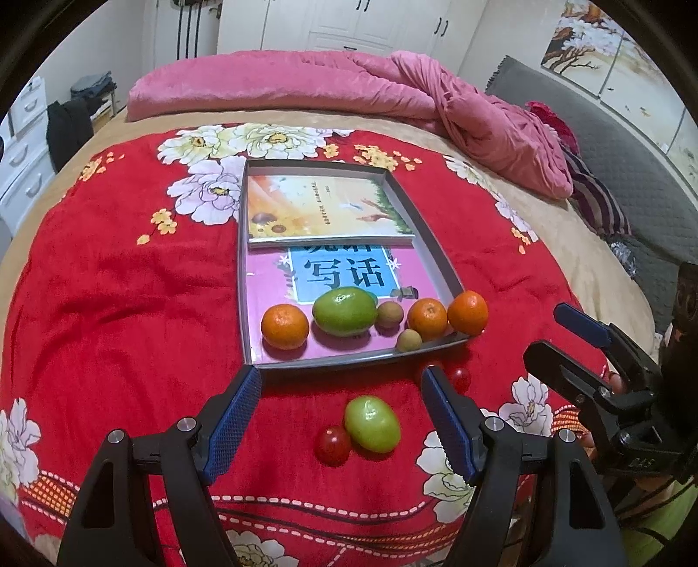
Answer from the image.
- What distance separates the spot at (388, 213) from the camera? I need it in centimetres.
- About 36 centimetres.
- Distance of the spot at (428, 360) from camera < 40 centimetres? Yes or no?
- Yes.
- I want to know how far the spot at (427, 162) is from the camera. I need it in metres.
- About 0.48 metres.
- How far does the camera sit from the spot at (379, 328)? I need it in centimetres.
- About 26 centimetres.
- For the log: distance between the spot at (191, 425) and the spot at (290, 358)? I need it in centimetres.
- About 15 centimetres.
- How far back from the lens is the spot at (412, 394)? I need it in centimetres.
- About 23 centimetres.
